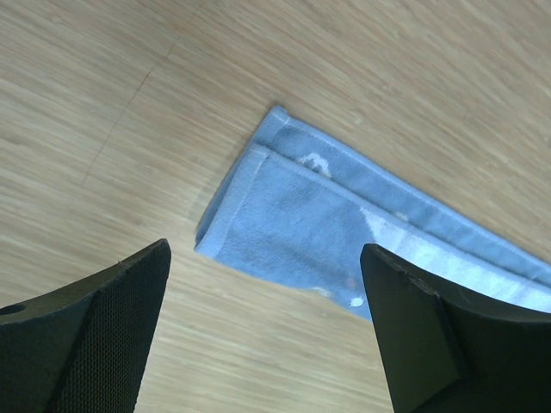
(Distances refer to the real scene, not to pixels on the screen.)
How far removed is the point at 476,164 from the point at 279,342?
25.3cm

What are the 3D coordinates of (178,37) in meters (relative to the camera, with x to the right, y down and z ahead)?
(-0.067, -0.118, 0.232)

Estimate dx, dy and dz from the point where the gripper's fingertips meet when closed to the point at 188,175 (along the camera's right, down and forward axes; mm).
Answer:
(-66, -44, 118)

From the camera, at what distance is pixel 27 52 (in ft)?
0.73

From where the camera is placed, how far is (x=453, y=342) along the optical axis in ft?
0.25

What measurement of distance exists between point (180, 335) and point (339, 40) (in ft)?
0.95

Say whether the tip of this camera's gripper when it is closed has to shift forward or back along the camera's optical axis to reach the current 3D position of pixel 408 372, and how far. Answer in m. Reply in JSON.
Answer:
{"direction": "back", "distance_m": 0.049}

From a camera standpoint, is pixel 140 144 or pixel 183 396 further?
pixel 183 396

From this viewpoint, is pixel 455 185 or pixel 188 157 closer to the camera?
pixel 188 157

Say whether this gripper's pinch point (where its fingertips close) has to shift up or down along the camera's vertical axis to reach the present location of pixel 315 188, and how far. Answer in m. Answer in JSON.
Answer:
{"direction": "up", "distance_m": 0.035}

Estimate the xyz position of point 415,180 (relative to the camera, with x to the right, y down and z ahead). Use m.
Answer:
(0.124, -0.025, 0.300)

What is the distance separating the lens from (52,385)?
6.8cm

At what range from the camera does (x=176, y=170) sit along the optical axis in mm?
264

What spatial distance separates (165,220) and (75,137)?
0.294 ft

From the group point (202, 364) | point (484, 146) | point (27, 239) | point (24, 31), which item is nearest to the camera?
point (24, 31)

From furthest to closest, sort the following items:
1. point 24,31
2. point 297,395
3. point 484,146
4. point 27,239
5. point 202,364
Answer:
point 297,395 → point 202,364 → point 484,146 → point 27,239 → point 24,31

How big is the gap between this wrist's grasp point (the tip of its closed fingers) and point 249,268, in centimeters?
16.0

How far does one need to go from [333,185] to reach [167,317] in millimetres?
193

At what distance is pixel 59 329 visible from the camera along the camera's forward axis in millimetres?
69

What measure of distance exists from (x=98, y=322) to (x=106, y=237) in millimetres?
211

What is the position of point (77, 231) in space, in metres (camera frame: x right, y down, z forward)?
(-0.159, 0.019, 0.269)

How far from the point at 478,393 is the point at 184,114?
23.7cm

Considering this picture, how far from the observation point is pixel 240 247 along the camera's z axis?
0.30 meters

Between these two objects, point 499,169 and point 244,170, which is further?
point 499,169

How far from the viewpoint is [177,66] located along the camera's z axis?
23.8cm

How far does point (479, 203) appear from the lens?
320mm

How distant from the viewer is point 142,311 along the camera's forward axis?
115mm
